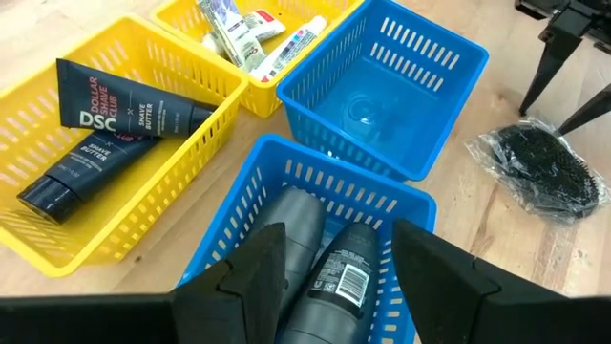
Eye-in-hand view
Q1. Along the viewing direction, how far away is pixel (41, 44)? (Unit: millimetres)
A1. approximately 264 mm

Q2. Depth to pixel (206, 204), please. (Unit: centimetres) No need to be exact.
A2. approximately 22 cm

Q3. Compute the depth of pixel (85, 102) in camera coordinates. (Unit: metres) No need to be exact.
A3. approximately 0.20 m

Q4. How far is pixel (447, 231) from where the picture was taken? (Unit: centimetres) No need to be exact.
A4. approximately 23 cm

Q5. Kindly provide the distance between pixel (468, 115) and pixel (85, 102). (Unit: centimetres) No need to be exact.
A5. approximately 31 cm

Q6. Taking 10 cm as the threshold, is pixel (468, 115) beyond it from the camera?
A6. yes

